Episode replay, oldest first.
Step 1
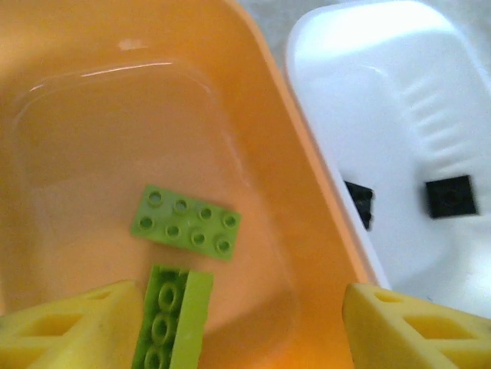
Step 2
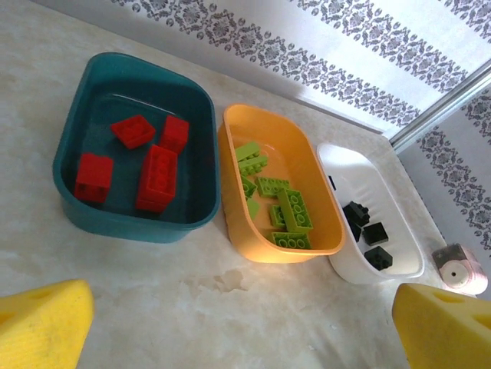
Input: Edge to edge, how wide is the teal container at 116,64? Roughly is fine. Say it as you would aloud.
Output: Sixteen centimetres
